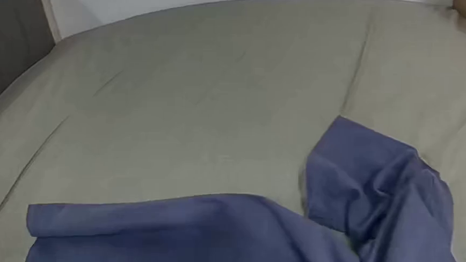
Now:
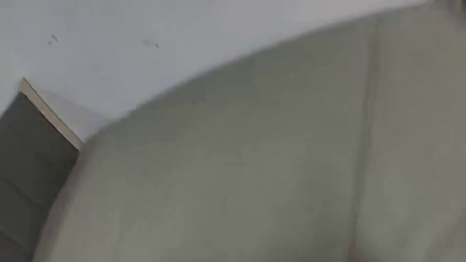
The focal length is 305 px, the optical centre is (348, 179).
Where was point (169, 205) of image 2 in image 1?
[164, 68]
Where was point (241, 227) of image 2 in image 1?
[242, 82]
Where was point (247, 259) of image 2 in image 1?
[245, 100]
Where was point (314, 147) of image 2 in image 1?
[318, 50]
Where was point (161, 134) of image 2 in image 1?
[160, 31]
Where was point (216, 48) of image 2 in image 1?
out of view
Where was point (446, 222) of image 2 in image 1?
[427, 102]
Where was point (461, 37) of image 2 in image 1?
[442, 25]
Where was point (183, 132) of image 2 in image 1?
[186, 30]
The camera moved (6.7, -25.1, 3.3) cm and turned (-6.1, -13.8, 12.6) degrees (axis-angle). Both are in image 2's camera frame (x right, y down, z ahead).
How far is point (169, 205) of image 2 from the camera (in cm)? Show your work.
Same point in image 1: (164, 68)
Lens distortion: too large to triangulate
Depth by eye ≈ 52.1 cm
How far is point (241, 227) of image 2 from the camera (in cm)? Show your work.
Same point in image 1: (242, 82)
Lens distortion: too large to triangulate
Depth by eye ≈ 44.2 cm
